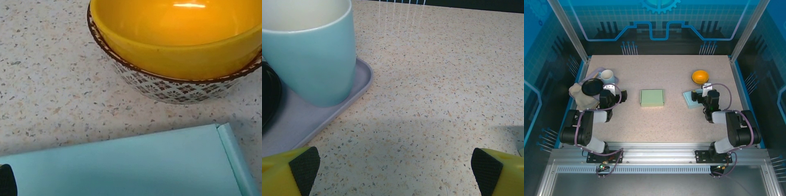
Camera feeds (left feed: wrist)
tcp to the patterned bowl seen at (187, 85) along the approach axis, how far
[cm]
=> 6.0 centimetres
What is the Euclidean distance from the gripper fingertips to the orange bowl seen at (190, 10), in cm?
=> 14.2 centimetres
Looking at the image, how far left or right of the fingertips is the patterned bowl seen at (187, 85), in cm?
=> 1.7 centimetres right
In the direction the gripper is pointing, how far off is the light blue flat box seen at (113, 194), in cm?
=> 2.1 centimetres
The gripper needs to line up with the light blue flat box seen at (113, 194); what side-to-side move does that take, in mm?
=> 18 millimetres left
